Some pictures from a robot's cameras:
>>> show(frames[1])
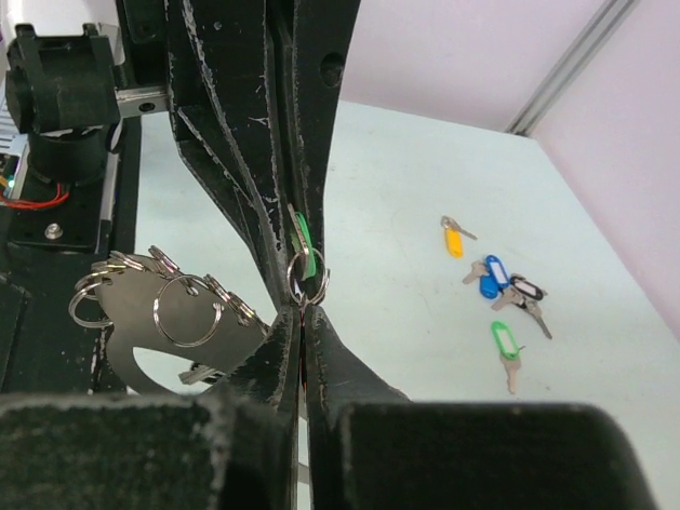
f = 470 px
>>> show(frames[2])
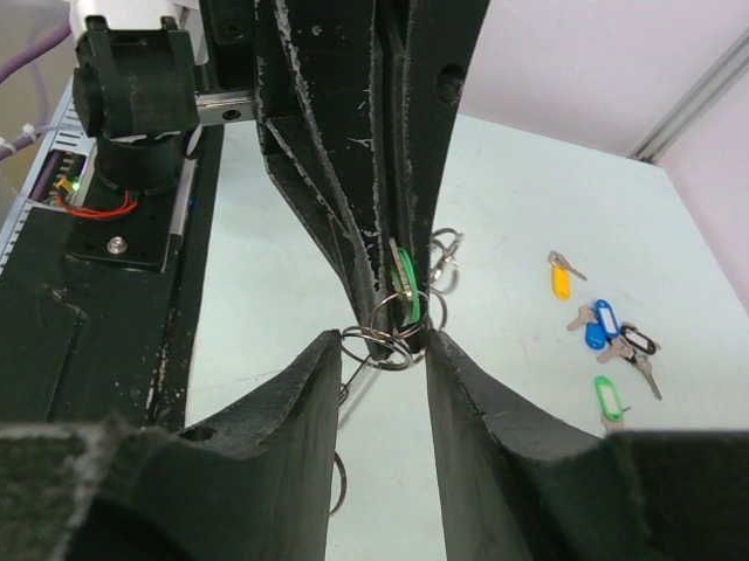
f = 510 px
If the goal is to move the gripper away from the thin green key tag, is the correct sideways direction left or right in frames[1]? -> left
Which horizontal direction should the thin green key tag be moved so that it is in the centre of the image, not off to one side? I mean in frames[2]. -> left
